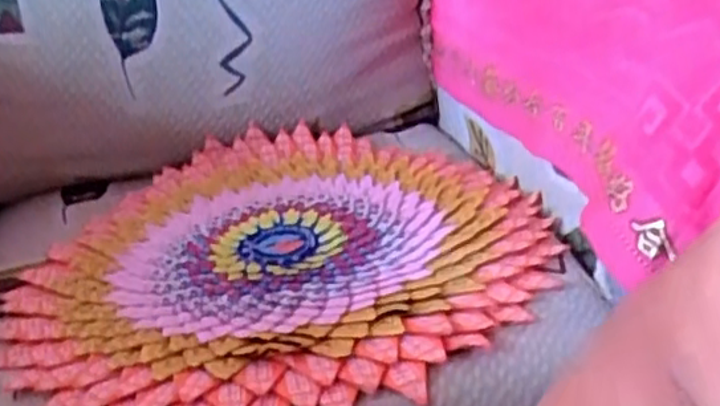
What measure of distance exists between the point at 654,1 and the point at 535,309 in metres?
0.232

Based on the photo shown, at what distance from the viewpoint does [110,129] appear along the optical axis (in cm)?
86.3

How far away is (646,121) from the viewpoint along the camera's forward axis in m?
0.531

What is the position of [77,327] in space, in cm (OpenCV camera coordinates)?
(-21.5, 9.5, 60.6)

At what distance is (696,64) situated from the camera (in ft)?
1.671

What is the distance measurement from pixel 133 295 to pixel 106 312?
0.107 feet

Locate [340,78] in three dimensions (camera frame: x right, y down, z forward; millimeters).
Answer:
(-23, -140, 919)

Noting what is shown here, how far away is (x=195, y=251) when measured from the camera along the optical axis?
702mm

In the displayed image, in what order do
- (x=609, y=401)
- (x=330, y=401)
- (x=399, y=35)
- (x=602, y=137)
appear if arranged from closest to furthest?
(x=609, y=401) < (x=330, y=401) < (x=602, y=137) < (x=399, y=35)

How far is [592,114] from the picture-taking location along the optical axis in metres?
0.619

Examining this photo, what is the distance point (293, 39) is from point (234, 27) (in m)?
0.066

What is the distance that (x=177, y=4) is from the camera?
859 millimetres

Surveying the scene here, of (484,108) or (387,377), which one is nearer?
(387,377)

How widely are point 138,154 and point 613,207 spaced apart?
20.68 inches

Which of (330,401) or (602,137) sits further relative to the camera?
(602,137)

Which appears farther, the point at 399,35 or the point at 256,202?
the point at 399,35

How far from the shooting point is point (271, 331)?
57.0 centimetres

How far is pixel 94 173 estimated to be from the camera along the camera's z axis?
0.881 metres

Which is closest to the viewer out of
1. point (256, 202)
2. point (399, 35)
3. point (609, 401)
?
point (609, 401)

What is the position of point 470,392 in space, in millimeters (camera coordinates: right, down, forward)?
(69, 118, 501)

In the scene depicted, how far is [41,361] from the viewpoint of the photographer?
1.877 ft

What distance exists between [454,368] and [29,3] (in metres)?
0.609

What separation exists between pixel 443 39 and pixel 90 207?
43.3 cm
